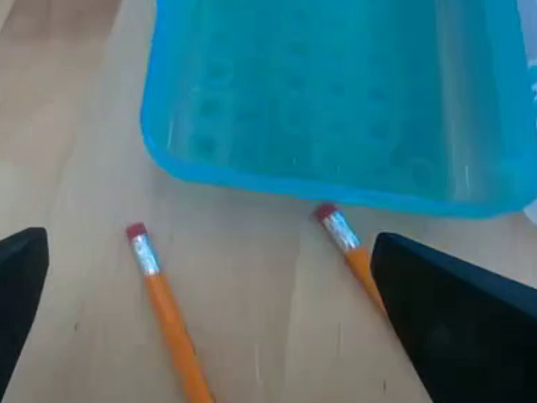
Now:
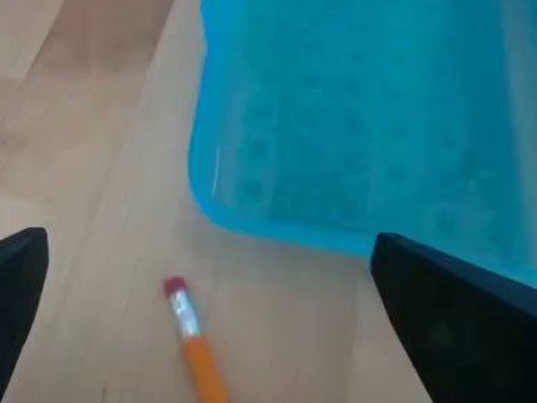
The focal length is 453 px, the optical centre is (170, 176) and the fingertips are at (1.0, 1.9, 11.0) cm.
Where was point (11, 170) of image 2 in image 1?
out of view
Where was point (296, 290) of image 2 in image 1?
[245, 231]
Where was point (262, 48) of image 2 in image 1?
[213, 15]
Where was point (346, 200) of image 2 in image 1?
[292, 150]
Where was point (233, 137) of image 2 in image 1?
[187, 98]
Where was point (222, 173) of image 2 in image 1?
[176, 130]
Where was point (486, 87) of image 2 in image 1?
[418, 49]
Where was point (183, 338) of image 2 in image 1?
[144, 274]
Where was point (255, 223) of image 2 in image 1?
[209, 174]
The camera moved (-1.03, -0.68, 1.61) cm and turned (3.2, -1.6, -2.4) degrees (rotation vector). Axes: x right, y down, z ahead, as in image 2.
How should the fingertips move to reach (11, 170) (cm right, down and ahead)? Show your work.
In image 1: out of view, so can't triangulate
Depth by eye ≈ 16.6 cm
Right of the camera = (x - centre x) × depth / focal length = (11 - 170) × 16.6 / 453 = -5.8 cm
Down from the camera = (y - centre y) × depth / focal length = (170 - 176) × 16.6 / 453 = -0.2 cm
Offset = (right, down, depth) - fingertips = (-5.8, -0.2, 16.6) - (1.0, 1.9, 11.0) = (-6.8, -2.1, 5.6) cm
If I closed now, would that point be between the fingertips? no
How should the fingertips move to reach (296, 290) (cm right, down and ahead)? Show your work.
In image 1: (245, 231)
Lens distortion: small
Without the rotation = (245, 231) rotated by (-3.2, 1.6, 2.4) degrees = (256, 261)
Parallax in x = 256 - 296 = -40 px
Pixels from centre = 256 - 170 = 86 px
Depth = (focal length × move right - pixels from centre × move ahead) / parallax = (453 × (-1.03) - 86 × 1.61) / (-40) = (-466.59 - 138.46) / (-40) = -605.05 / (-40) = 15.1 cm
Right of the camera = (x - centre x) × depth / focal length = (296 - 170) × 15.1 / 453 = 4.2 cm
Down from the camera = (y - centre y) × depth / focal length = (290 - 176) × 15.1 / 453 = 3.8 cm
Offset = (right, down, depth) - fingertips = (4.2, 3.8, 15.1) - (1.0, 1.9, 11.0) = (3.2, 1.9, 4.1) cm
If I closed now, would that point be between the fingertips? no
